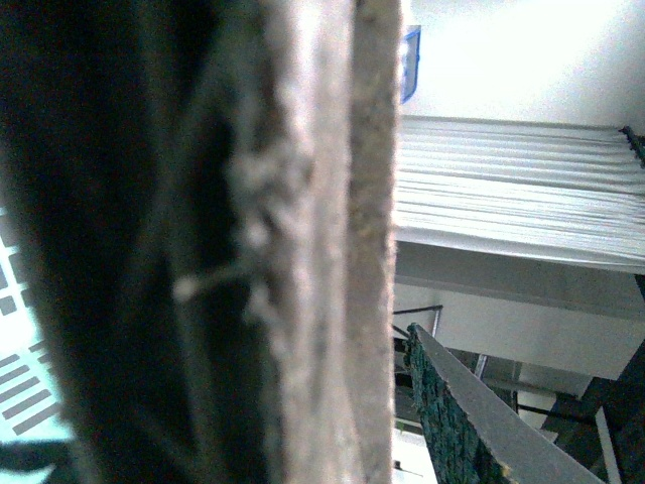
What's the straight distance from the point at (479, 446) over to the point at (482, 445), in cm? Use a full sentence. The 3D distance between the point at (479, 446) and the point at (482, 445) comes to 0.1 centimetres.
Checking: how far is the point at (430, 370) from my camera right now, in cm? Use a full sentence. In camera coordinates, the point at (430, 370) has a depth of 8.9 centimetres.
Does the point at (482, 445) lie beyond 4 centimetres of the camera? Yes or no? Yes.
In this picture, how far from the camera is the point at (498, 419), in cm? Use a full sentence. The estimated depth of the point at (498, 419) from the camera is 7.0 centimetres.
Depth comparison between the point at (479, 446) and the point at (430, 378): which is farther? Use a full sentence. Of the point at (479, 446) and the point at (430, 378), the one sitting further away is the point at (430, 378).
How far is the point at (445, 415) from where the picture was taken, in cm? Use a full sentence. From where the picture was taken, the point at (445, 415) is about 8.1 centimetres away.
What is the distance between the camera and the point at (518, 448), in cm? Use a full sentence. The camera is separated from the point at (518, 448) by 6.4 centimetres.
